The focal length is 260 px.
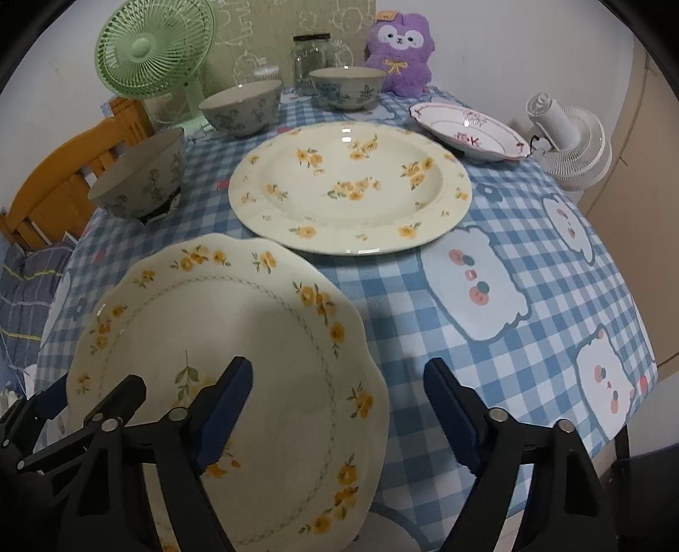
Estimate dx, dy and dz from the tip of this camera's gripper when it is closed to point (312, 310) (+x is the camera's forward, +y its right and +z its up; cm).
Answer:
(1.0, -1.4, 2.7)

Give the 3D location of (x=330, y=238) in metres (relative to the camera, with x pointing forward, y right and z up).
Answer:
(0.154, -0.004, 0.032)

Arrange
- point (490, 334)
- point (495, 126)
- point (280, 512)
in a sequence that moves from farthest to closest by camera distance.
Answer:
point (495, 126), point (490, 334), point (280, 512)

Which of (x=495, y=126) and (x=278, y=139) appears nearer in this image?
(x=278, y=139)

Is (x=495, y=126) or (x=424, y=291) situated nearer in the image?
(x=424, y=291)

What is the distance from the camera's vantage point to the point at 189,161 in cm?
29.8

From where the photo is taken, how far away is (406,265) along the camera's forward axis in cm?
18.4

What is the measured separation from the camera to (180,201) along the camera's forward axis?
24.7 cm

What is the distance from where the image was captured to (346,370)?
12.0 cm

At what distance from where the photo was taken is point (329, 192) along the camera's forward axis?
0.22 m

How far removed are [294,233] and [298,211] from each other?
0.05 metres

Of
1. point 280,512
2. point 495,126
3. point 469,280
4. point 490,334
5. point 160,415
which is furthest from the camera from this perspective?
point 495,126

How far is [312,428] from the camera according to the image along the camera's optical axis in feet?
0.38

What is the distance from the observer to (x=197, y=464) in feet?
0.18

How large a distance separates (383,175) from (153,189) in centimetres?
22.2

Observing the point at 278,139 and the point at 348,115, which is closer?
the point at 278,139

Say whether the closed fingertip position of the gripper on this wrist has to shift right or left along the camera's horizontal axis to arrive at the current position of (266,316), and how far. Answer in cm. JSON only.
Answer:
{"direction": "left", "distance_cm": 4.3}

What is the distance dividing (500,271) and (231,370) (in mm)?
197

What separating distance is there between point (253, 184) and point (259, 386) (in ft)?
0.50

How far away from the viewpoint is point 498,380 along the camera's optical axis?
13.6cm

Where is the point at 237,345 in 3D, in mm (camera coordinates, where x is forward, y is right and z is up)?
(147, -60, -32)

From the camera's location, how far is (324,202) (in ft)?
0.70

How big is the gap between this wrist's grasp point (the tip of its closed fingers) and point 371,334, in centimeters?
3.6

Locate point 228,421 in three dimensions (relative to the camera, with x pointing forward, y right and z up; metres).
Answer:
(0.080, -0.039, -0.047)

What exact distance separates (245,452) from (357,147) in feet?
0.94

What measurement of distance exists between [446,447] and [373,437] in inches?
2.24

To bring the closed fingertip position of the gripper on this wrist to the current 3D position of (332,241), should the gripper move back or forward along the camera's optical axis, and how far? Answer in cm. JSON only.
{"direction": "forward", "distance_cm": 2.3}
